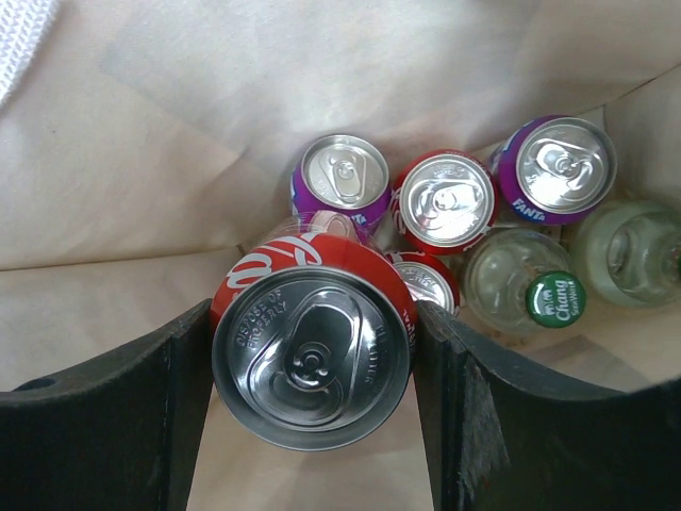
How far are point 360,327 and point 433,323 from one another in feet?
0.071

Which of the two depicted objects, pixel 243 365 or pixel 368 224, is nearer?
pixel 243 365

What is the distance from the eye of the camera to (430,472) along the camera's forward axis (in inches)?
4.72

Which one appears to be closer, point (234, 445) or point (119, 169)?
point (119, 169)

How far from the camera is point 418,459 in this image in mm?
206

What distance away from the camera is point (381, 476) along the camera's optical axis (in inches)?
7.73

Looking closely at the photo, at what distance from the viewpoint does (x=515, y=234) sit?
0.250 metres

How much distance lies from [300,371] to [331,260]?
0.031 metres

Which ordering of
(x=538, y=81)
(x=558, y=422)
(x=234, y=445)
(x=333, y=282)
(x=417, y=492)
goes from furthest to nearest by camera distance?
(x=538, y=81), (x=234, y=445), (x=417, y=492), (x=333, y=282), (x=558, y=422)

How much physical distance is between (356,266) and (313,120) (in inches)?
6.45

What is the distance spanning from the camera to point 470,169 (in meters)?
0.240

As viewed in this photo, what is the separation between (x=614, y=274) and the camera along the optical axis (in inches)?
8.79

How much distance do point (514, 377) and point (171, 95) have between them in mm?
177

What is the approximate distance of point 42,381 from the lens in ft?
0.248

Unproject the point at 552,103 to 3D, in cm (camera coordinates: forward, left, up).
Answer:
(27.3, -13.9, 10.2)

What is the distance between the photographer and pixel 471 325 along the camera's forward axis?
276 mm

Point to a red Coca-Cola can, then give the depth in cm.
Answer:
[309,357], 11.3 cm

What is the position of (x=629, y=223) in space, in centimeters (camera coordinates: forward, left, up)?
(21.9, -15.2, 1.9)
